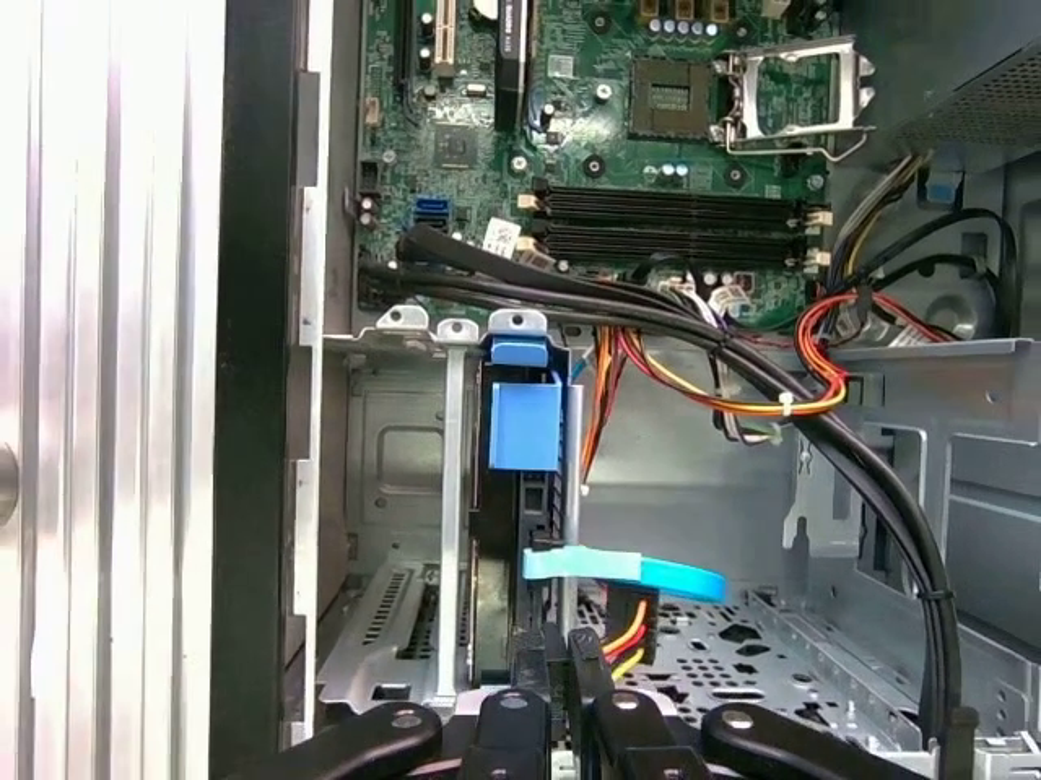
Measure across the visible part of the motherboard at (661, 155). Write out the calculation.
True size ≈ 24.4 cm
Opposite edges: (361, 137), (827, 166)
Size in pixels = √((827 - 361)² + (166 - 137)²) = 467 px
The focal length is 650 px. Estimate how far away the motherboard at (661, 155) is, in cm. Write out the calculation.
Distance = focal length × true size / size in pixels = 650 × 24.4 / 467 = 34.0 cm
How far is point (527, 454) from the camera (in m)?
0.19
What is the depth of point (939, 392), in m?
0.25
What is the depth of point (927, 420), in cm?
25.8
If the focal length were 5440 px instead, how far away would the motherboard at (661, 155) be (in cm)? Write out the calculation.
Distance = focal length × true size / size in pixels = 5440 × 24.4 / 467 = 284.2 cm
